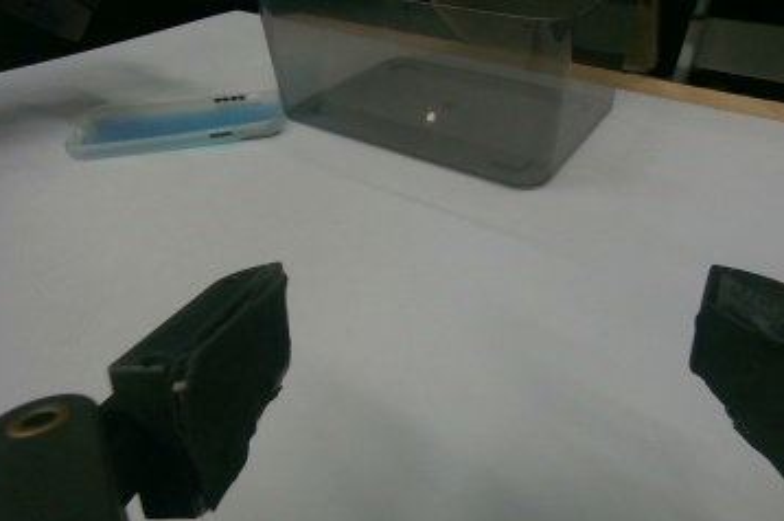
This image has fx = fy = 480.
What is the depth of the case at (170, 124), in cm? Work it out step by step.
Real size: about 15.4 cm
Edges: (73, 135), (282, 112)
Size in the image = sqrt((282 - 73)^2 + (135 - 112)^2) = 210 px
Distance from the camera = focal length * real size / size in the image = 480 * 15.4 / 210 = 35.2 cm
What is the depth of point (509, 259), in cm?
24.4
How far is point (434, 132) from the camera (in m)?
0.300
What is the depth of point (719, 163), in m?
0.316
